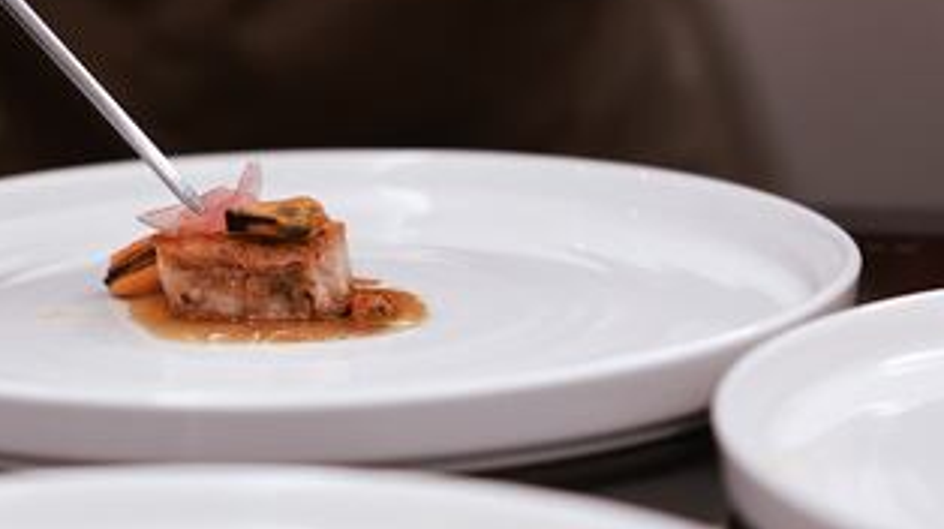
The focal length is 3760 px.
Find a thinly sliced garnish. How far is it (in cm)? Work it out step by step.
Position in the image: (208, 208)
Edge pixels: (154, 229), (260, 184)
Size in the image = √((260 - 154)² + (229 - 184)²) = 115 px
True size ≈ 3.0 cm
Distance from the camera = focal length · true size / size in the image = 3760 · 3.0 / 115 = 98.1 cm
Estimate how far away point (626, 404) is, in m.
0.831
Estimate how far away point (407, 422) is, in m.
0.812
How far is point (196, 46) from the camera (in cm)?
138.4
